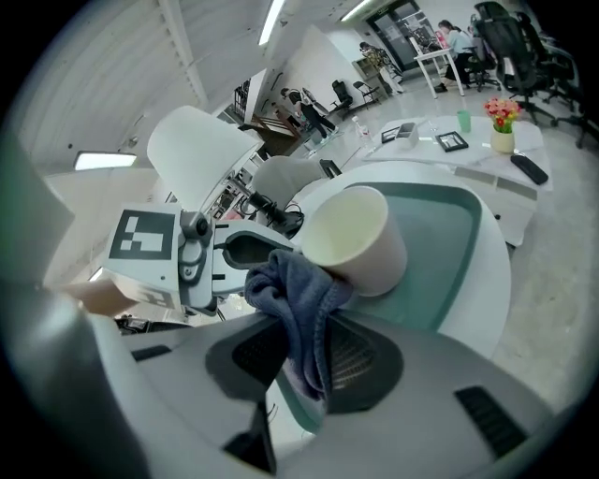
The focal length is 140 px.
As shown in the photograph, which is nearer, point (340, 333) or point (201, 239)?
point (340, 333)

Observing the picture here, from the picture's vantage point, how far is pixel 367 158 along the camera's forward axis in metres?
0.741

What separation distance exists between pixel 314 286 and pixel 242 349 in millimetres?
58

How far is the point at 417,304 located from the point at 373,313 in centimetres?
4.6

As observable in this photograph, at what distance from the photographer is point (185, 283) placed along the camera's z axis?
10.7 cm

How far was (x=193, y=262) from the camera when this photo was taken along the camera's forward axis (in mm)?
111

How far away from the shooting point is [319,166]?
65.6 cm

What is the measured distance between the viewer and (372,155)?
2.340 feet

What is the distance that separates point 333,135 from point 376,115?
113.4 cm

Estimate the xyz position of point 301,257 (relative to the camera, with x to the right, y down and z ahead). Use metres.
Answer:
(-0.001, 0.015, 0.106)

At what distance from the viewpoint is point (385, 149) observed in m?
0.662

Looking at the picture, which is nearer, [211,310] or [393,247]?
[393,247]

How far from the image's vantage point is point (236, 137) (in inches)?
7.86

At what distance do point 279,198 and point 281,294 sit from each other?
776mm

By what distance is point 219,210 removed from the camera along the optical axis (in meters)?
2.892

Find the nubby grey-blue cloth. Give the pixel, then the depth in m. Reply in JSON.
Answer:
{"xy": [298, 294], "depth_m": 0.094}

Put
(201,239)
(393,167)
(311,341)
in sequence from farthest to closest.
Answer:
(393,167), (201,239), (311,341)

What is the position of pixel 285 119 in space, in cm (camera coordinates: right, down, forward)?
(-57.7, -382.9, 375.0)
